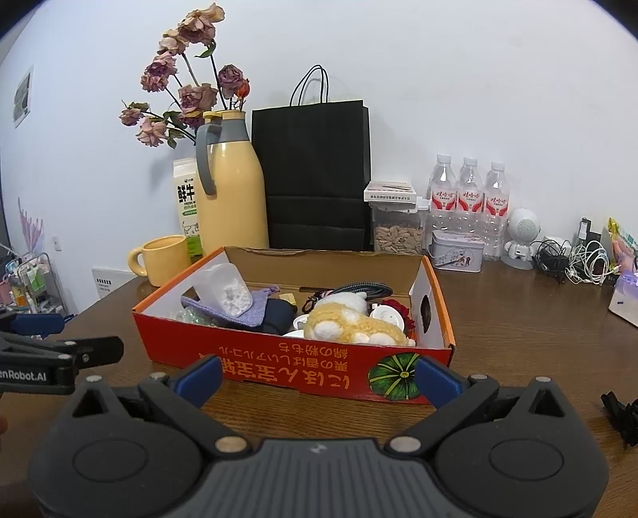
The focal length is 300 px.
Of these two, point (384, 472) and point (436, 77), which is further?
point (436, 77)

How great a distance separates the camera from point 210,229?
1.694 feet

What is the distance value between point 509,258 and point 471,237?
140mm

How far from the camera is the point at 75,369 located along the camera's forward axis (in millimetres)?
120

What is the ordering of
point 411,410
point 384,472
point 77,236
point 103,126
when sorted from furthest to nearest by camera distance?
point 77,236, point 103,126, point 411,410, point 384,472

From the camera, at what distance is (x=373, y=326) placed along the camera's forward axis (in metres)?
0.265

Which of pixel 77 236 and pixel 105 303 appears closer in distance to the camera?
pixel 105 303

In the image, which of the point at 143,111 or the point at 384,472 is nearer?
the point at 384,472

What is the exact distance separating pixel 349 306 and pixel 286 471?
27.1 cm

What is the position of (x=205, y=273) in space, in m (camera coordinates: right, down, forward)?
(-0.139, -0.018, 0.343)

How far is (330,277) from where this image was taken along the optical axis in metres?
0.461

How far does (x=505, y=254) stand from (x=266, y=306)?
561 mm

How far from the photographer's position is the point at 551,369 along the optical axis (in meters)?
0.269

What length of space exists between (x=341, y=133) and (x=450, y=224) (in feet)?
0.980

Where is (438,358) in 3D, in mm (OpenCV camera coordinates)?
(96, 57, 224)

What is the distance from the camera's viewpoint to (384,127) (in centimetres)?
59.1

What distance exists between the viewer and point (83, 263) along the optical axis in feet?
3.639

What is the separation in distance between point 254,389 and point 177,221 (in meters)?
0.756

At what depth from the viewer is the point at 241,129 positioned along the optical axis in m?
0.479

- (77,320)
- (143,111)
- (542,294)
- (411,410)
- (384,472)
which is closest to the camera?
(384,472)

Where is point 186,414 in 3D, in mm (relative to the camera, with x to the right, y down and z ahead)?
(-34, 32, 65)

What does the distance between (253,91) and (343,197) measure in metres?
0.389

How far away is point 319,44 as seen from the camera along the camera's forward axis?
530 mm
